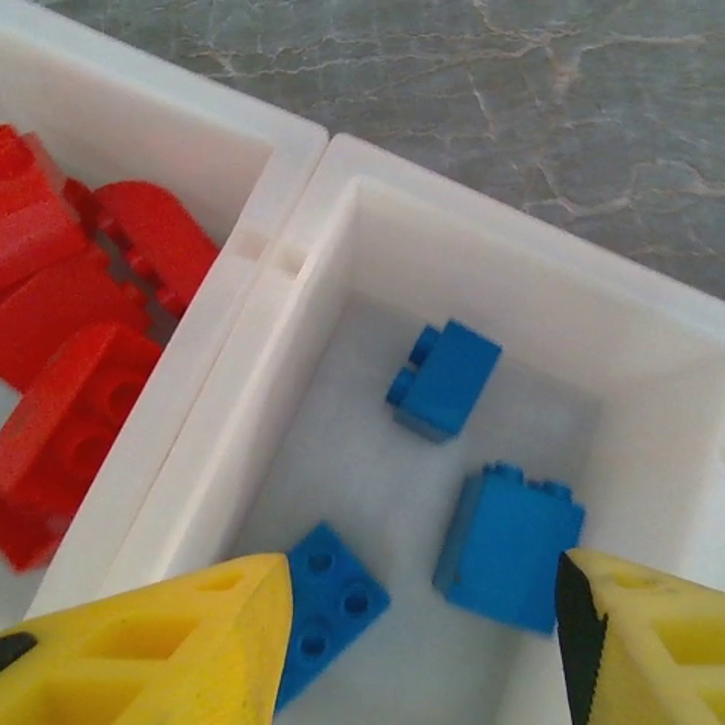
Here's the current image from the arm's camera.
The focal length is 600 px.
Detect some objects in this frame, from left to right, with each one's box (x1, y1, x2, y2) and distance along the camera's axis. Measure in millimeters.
1. red toy brick: [94, 181, 218, 317]; 176 mm
2. blue toy brick: [276, 523, 390, 711]; 173 mm
3. blue toy brick: [387, 320, 501, 443]; 176 mm
4. blue toy brick: [433, 462, 585, 634]; 169 mm

